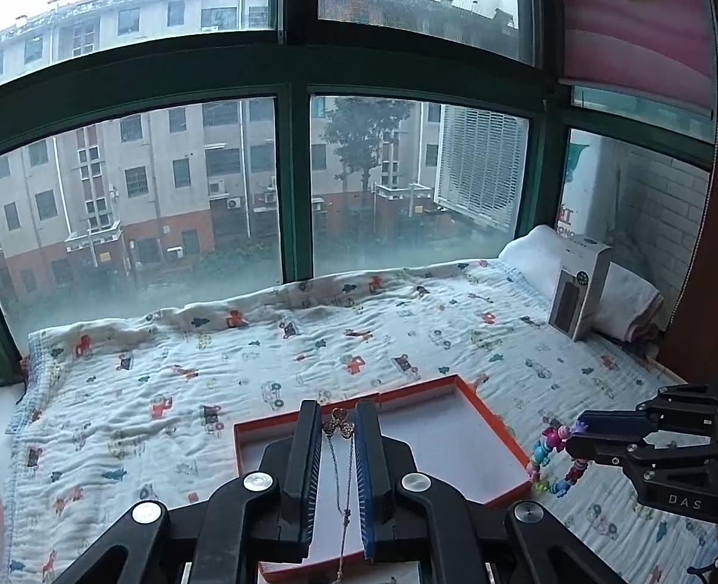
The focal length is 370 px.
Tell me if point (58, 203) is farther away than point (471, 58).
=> No
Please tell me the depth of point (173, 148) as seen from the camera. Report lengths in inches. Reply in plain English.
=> Roughly 19.8 inches.
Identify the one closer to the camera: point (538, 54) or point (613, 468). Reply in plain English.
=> That would be point (613, 468).
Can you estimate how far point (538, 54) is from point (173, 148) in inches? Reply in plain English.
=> About 31.7 inches.
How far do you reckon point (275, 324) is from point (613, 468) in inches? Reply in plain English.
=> My estimate is 22.4 inches.
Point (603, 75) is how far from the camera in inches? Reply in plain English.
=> It's roughly 23.0 inches from the lens.
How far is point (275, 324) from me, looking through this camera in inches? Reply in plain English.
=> Estimated at 24.3 inches.
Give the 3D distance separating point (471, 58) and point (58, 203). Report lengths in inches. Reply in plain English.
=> Looks like 31.1 inches.
